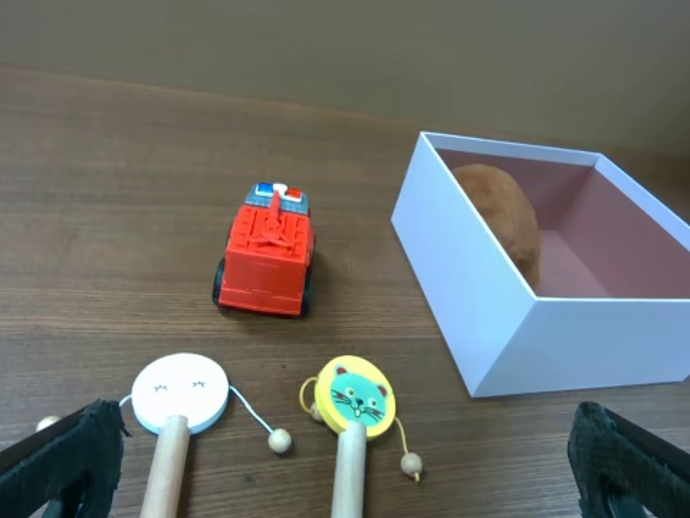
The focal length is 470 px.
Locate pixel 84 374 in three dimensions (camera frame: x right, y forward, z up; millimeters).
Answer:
(-145, 258, -64)

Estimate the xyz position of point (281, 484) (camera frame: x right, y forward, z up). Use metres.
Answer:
(-0.032, 0.235, -0.114)

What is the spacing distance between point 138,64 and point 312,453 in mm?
496

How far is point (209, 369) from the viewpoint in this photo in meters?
0.267

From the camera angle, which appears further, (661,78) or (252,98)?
(661,78)

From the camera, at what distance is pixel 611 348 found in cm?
29.3

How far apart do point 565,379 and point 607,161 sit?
22.5cm

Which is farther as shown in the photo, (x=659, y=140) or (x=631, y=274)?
(x=659, y=140)

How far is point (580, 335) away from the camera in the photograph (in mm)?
273

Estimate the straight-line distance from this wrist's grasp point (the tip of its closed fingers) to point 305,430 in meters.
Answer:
0.178

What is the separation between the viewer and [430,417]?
0.931 feet

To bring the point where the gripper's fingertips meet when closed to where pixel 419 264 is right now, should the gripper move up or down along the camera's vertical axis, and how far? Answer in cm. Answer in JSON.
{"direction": "up", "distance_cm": 3.0}

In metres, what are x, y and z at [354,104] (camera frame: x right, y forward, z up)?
(0.012, 0.621, 0.205)

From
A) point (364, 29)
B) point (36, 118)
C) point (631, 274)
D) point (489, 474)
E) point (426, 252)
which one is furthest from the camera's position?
point (364, 29)

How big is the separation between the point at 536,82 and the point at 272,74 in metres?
0.363

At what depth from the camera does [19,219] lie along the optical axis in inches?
13.39

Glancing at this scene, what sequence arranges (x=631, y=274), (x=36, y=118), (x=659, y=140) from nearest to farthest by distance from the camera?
(x=631, y=274) < (x=36, y=118) < (x=659, y=140)

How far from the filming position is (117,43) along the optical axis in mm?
525

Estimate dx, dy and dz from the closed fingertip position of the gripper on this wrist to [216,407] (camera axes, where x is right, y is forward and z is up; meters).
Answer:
(-0.069, 0.154, -0.045)

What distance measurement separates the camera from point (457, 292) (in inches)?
12.47

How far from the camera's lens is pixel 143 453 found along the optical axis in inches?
9.15

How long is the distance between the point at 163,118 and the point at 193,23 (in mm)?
119

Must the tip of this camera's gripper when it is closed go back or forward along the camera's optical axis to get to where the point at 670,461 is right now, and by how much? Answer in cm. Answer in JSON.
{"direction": "back", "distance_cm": 2.8}

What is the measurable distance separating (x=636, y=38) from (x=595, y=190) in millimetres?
340

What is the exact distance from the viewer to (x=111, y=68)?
540mm

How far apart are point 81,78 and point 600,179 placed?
0.566 metres

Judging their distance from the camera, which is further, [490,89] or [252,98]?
[490,89]
